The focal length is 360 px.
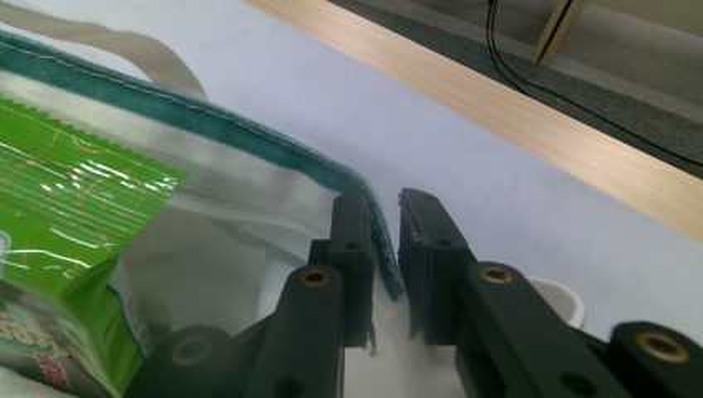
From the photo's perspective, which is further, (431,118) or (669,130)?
(669,130)

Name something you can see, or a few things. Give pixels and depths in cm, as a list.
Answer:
- packet [65, 216]: 7.6 cm

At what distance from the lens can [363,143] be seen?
0.246 meters

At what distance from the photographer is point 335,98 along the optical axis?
272 mm

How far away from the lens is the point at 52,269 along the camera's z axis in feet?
0.229

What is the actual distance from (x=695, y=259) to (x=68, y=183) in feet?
0.934

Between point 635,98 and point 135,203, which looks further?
point 635,98

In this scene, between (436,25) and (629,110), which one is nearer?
(629,110)

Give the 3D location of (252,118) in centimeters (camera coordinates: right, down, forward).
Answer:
(-7.0, -5.8, 25.9)

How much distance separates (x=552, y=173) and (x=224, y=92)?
24.1cm

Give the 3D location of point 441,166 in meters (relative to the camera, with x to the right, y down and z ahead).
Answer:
(0.059, -0.021, 0.235)

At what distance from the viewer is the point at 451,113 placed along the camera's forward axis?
264 millimetres

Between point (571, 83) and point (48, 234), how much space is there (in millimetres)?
1484

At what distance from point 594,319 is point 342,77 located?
0.753 ft

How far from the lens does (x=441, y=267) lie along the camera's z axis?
0.246 ft

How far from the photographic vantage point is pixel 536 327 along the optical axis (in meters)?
0.055

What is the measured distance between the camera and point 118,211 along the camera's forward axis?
0.077 meters

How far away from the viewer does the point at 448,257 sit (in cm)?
7.5
